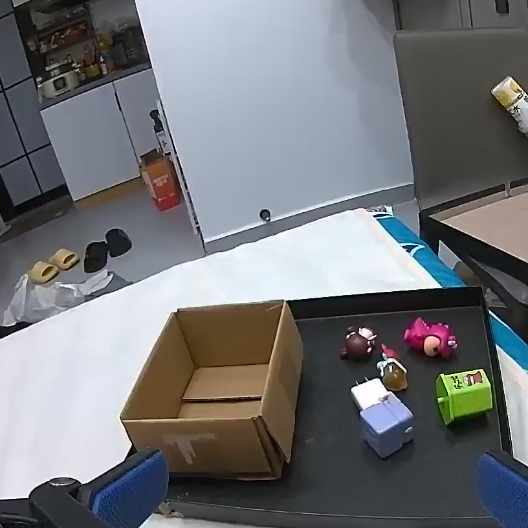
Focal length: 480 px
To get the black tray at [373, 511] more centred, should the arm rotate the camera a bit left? no
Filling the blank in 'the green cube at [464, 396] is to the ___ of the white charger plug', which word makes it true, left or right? right
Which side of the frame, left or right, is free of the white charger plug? left
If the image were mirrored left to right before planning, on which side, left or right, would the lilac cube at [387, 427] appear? left
